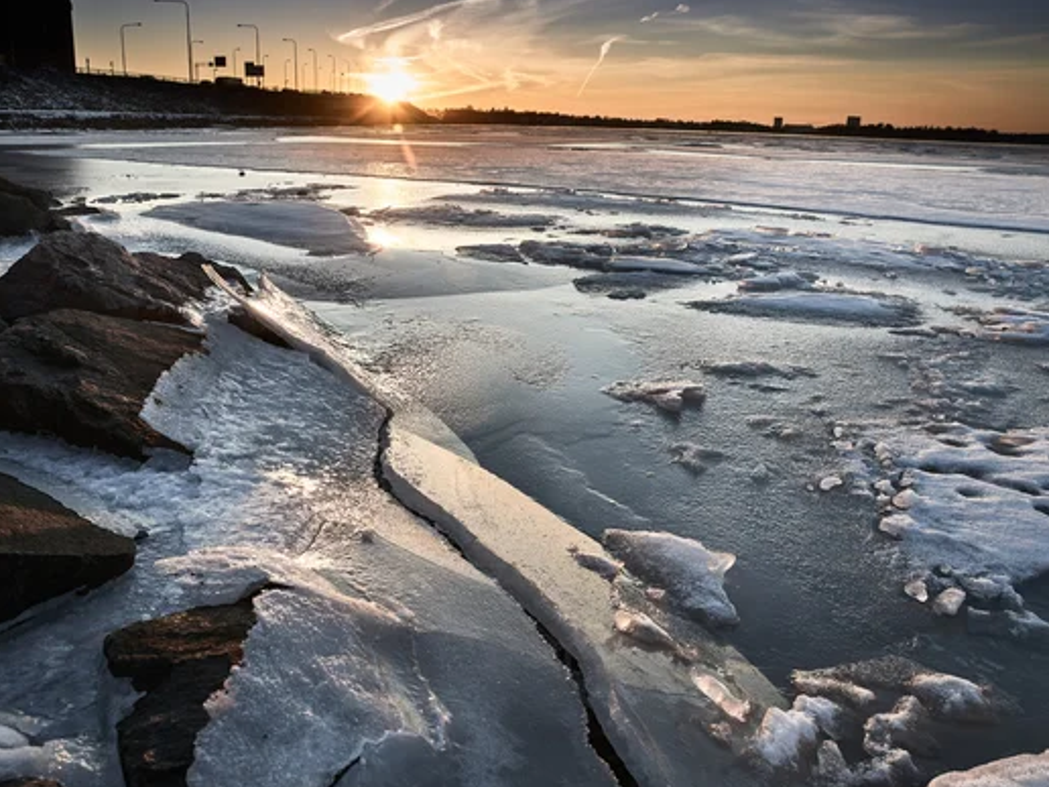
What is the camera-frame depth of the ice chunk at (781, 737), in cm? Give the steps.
Edges: (753, 737), (816, 737)
Real size across the view ≈ 19.5 cm
Apparent size = 816 - 753 = 63 px
Focal length ≈ 720 px
Distance = focal length × real size / apparent size = 720 × 19.5 / 63 = 222.9 cm
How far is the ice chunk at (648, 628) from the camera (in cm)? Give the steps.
Edges: (613, 615), (676, 647)
Real size across the view ≈ 26.2 cm
Apparent size = √((676 - 613)² + (647 - 615)²) = 71 px
Distance = focal length × real size / apparent size = 720 × 26.2 / 71 = 265.7 cm
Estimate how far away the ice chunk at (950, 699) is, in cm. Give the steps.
Edges: (907, 684), (994, 709)
Real size across the view ≈ 30.4 cm
Apparent size = √((994 - 907)² + (709 - 684)²) = 91 px
Distance = focal length × real size / apparent size = 720 × 30.4 / 91 = 240.5 cm
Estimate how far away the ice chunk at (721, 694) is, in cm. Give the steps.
Edges: (692, 674), (748, 716)
Real size across the view ≈ 23.2 cm
Apparent size = √((748 - 692)² + (716 - 674)²) = 70 px
Distance = focal length × real size / apparent size = 720 × 23.2 / 70 = 238.6 cm
